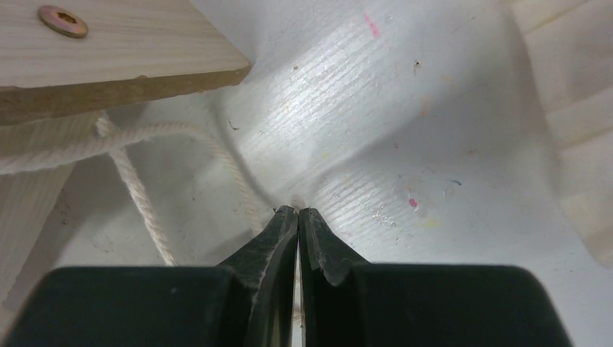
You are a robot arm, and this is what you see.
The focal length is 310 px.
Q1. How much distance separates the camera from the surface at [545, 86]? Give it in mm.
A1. I'd say 121 millimeters.

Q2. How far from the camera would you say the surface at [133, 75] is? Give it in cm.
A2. Maybe 10.2 centimeters.

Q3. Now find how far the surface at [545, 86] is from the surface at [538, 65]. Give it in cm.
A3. About 0.9 centimeters.

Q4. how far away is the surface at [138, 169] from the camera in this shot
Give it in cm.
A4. Somewhere near 23.1 centimeters.

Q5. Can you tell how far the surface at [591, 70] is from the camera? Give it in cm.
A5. It's roughly 11.3 centimeters from the lens.

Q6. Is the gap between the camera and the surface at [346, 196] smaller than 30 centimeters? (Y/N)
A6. Y

